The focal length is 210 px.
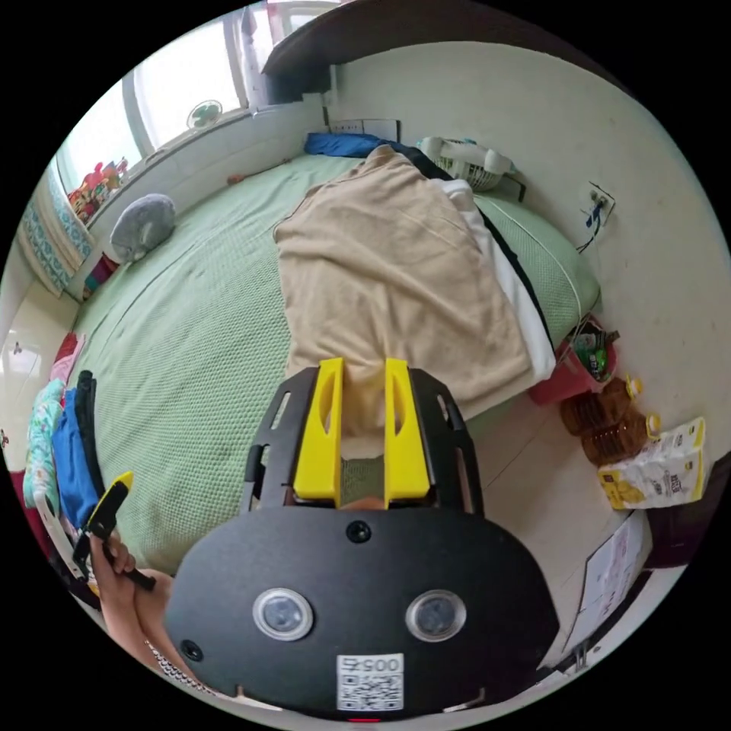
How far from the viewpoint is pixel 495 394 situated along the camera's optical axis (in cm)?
16.5

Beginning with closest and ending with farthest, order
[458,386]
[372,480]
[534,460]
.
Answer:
[458,386] < [372,480] < [534,460]

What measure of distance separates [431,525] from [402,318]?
0.141 metres

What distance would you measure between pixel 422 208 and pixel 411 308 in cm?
12.6

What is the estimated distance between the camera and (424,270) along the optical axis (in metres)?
0.168

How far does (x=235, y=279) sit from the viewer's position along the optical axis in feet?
1.019

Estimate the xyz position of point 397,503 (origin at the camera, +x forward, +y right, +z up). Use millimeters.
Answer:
(60, 10, -44)

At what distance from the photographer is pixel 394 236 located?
0.178 meters

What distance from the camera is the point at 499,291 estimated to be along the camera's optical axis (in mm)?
167

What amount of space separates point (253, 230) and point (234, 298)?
0.779ft

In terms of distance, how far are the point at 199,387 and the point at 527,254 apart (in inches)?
22.17

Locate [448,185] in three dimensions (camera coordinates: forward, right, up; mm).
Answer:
(191, 101, 224)

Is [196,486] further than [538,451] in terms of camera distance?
No

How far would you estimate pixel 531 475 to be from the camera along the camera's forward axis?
1.710 ft

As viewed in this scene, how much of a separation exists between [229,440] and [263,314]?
169mm

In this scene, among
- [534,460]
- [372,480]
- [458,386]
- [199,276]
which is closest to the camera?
[458,386]

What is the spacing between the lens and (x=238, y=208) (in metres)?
0.521

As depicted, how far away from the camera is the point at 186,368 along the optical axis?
0.249 metres

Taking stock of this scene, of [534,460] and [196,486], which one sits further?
[534,460]

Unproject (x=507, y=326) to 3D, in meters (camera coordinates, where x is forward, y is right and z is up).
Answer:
(0.161, 0.125, 0.037)

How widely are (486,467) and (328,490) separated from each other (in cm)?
68.6

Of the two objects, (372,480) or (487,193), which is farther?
(487,193)

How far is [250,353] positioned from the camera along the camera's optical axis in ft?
0.803
